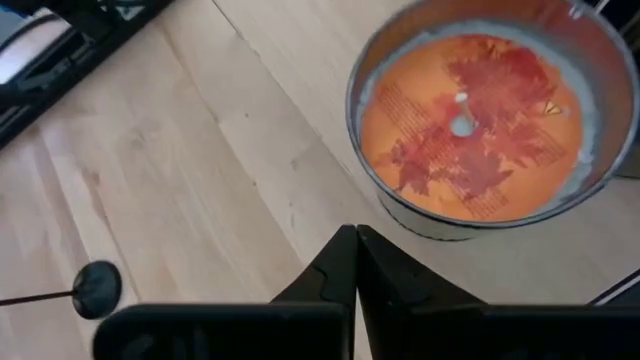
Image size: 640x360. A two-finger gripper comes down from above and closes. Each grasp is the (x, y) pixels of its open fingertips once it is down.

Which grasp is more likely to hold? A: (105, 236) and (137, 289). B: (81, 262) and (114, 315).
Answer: B

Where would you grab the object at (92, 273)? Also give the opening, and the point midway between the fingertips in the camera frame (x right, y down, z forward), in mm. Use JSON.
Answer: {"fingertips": [[70, 306], [121, 269]], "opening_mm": 86, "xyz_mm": [-278, 130, 392]}

